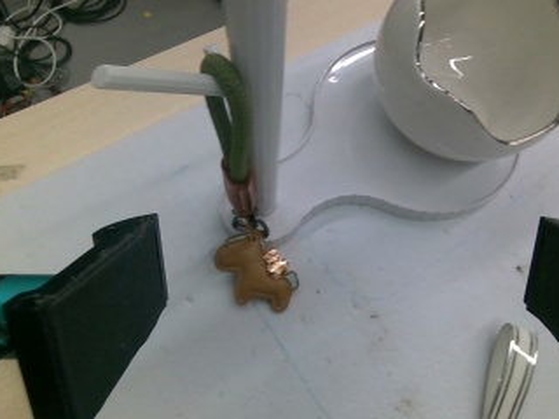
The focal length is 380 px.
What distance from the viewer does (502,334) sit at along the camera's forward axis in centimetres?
23.2

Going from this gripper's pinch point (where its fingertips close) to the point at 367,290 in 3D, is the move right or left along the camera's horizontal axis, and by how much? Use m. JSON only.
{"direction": "right", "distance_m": 0.041}

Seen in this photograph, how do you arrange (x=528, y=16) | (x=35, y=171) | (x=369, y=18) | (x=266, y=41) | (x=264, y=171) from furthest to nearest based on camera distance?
(x=369, y=18) → (x=35, y=171) → (x=528, y=16) → (x=264, y=171) → (x=266, y=41)

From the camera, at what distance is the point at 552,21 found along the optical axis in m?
0.241

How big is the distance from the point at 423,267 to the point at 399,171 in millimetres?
71

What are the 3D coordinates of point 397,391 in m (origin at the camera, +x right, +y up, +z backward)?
(0.073, -0.113, -0.228)

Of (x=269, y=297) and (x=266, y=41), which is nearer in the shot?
(x=266, y=41)

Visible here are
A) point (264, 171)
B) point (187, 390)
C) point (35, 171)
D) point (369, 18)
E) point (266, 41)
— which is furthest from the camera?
point (369, 18)

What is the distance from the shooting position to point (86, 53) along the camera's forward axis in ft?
3.771

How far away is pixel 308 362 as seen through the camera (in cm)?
23.4

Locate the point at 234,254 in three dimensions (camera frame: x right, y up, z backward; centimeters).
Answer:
(-2.8, -2.8, -24.0)

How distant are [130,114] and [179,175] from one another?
0.087 m

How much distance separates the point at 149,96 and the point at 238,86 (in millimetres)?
224

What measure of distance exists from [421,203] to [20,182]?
0.299m

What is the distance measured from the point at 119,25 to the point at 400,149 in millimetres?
1203

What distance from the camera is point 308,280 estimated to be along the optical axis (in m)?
0.254

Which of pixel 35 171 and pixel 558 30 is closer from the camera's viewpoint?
pixel 558 30

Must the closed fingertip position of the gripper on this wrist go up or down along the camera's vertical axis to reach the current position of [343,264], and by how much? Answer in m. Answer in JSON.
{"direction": "down", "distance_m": 0.030}

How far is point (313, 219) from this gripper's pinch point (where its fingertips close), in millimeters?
159

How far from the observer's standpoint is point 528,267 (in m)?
0.259

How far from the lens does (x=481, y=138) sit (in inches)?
8.50

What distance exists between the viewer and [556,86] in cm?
24.4

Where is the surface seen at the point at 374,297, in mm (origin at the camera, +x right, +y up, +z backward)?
(64, -59, -250)

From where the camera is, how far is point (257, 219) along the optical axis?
0.247m

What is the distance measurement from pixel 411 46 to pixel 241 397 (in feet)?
0.746

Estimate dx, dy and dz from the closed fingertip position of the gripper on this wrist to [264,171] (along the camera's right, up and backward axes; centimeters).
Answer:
(-2.6, 2.7, -8.9)

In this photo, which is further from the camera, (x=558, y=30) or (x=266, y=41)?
(x=558, y=30)
